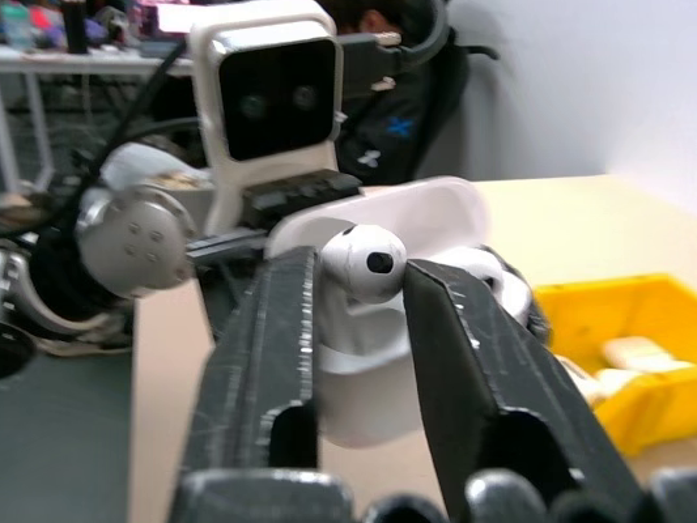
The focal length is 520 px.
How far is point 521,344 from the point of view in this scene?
0.070m

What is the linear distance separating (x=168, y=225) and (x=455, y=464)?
0.204 m

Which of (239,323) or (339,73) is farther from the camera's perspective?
(339,73)

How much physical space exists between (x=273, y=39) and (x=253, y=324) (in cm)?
11.4

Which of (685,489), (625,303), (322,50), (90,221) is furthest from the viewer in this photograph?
(625,303)

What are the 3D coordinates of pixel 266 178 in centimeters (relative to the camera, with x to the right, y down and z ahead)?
(-2.9, -2.9, 17.7)

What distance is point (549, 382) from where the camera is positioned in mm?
65

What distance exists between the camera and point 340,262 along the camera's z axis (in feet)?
0.331

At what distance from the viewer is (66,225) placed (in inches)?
10.35

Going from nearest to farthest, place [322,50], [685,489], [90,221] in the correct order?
[685,489]
[322,50]
[90,221]

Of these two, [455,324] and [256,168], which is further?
[256,168]

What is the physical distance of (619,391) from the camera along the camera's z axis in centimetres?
31.1

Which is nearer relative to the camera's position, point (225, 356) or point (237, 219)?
point (225, 356)

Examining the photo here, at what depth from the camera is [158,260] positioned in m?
0.253

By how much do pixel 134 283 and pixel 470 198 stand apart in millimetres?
191

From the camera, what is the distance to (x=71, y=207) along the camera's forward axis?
0.258 meters

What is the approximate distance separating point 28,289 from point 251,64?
20.3 centimetres

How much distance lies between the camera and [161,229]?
0.243 metres

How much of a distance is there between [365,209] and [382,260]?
1.77 inches

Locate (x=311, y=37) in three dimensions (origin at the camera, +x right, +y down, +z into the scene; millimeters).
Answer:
(-11, -70, 157)

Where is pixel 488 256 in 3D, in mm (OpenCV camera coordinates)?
(38, -1, 143)

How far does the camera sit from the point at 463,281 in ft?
0.264

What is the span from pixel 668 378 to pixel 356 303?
0.282m
